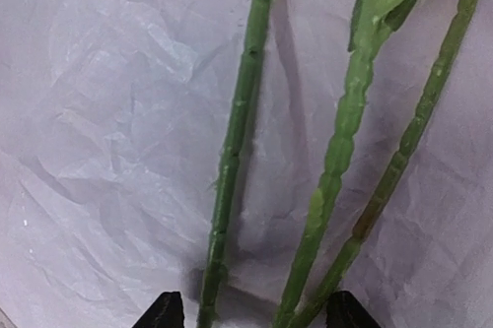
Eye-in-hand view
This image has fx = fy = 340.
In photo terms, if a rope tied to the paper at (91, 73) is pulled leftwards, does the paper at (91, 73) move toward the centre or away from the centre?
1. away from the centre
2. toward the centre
1
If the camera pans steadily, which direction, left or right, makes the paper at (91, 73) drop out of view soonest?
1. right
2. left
1
